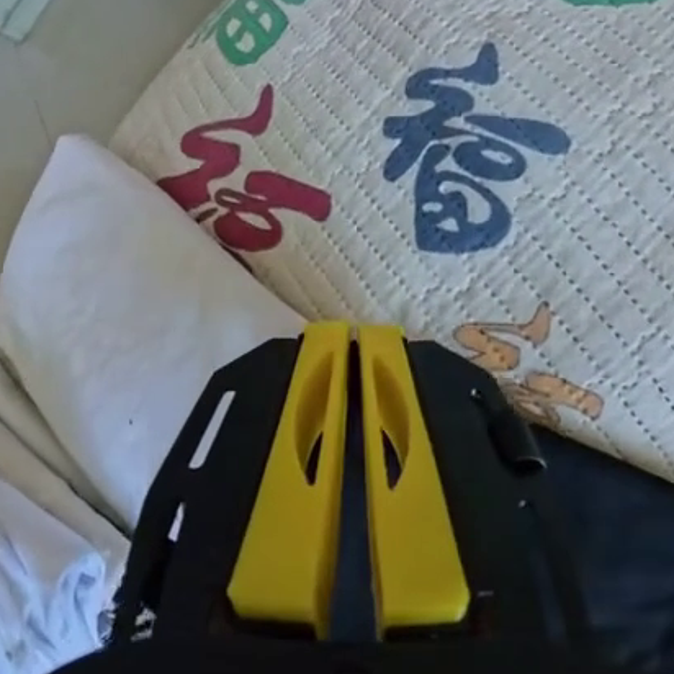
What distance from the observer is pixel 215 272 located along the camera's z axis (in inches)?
8.18

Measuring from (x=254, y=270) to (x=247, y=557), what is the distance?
181 mm

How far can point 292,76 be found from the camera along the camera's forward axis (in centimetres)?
21.8

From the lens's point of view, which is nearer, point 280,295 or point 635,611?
point 635,611

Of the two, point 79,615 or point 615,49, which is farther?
point 79,615

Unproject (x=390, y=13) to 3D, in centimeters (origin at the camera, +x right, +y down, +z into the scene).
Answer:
(2.5, -15.9, 19.2)

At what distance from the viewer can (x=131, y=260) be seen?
224 mm

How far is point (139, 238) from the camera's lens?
0.222 m

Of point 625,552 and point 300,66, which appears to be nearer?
point 625,552

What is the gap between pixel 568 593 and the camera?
57mm

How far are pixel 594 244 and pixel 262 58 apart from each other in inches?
7.80

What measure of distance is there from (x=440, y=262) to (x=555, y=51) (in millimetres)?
107

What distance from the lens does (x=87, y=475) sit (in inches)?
9.62

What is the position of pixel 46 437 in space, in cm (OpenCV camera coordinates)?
(-19.1, 6.5, 26.2)

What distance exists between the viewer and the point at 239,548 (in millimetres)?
66

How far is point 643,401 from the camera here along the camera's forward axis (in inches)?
5.76

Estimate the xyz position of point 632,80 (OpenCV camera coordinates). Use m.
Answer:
(0.120, -0.106, 0.146)

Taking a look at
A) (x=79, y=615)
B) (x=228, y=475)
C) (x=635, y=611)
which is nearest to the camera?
(x=228, y=475)

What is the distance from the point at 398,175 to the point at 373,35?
3.08 inches

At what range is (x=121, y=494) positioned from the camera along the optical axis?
0.231m

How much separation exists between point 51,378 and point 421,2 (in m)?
0.297

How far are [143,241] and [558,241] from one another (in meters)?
0.195

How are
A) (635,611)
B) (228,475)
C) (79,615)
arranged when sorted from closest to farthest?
(228,475)
(635,611)
(79,615)
